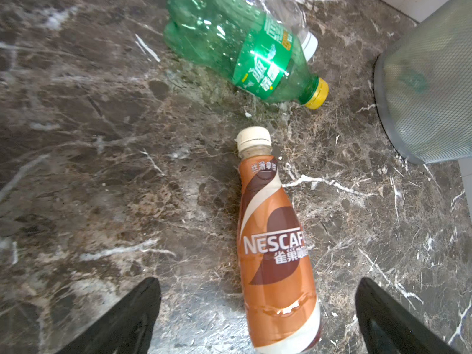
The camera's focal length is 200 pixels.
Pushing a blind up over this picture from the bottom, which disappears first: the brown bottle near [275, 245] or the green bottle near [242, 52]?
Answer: the brown bottle
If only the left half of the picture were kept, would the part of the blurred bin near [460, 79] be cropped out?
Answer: yes
